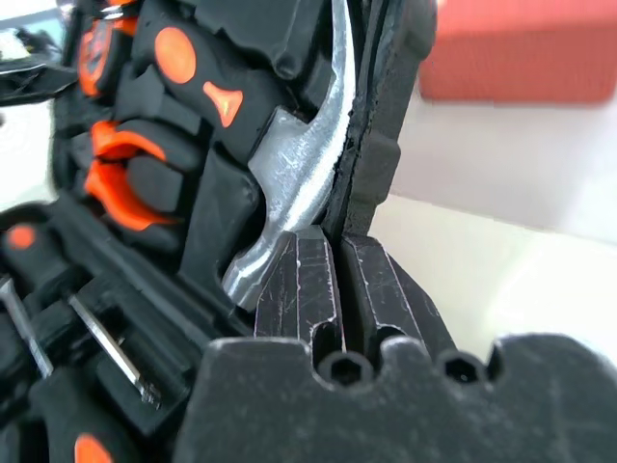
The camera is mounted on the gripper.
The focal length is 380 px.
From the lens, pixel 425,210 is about 19.9cm away.
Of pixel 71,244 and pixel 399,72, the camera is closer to pixel 399,72.
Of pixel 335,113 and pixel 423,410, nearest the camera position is pixel 423,410.
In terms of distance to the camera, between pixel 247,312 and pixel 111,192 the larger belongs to pixel 111,192.
